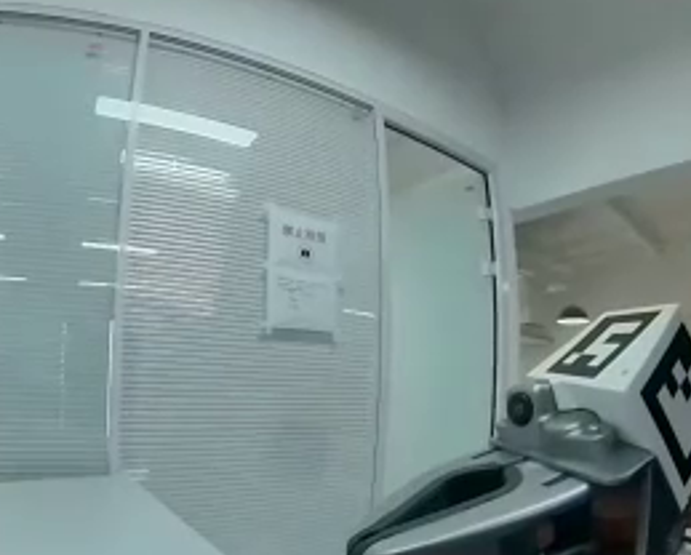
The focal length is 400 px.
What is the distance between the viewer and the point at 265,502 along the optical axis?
4.202 ft

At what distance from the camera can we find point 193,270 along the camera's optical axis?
4.278 ft

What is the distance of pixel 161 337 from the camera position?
118.3 cm

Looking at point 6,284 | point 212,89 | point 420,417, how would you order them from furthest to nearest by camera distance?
point 420,417 → point 212,89 → point 6,284

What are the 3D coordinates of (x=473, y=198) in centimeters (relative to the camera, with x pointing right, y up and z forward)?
(75.5, 47.1, 252.0)

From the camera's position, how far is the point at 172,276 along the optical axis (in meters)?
1.252

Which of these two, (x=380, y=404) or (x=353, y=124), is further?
(x=353, y=124)

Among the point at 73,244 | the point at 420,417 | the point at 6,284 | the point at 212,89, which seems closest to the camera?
the point at 6,284

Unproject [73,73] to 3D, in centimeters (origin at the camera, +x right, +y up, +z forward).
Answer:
(-87.8, 78.2, 119.5)

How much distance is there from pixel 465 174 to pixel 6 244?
7.695 ft

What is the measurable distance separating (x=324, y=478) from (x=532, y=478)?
146.3 cm

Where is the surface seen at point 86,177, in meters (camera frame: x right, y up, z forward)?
(-0.798, 0.368, 1.145)

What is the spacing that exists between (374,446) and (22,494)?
4.442 ft

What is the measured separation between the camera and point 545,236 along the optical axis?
8.791 ft

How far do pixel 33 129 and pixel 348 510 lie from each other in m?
1.853

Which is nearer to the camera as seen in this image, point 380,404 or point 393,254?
point 380,404

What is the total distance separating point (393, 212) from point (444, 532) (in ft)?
6.306

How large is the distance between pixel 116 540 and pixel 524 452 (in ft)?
2.302

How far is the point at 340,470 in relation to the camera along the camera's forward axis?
59.40 inches

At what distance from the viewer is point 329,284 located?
5.398 ft

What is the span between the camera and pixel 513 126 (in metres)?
2.735

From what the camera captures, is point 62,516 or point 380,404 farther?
point 380,404

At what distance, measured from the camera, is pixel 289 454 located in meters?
1.382
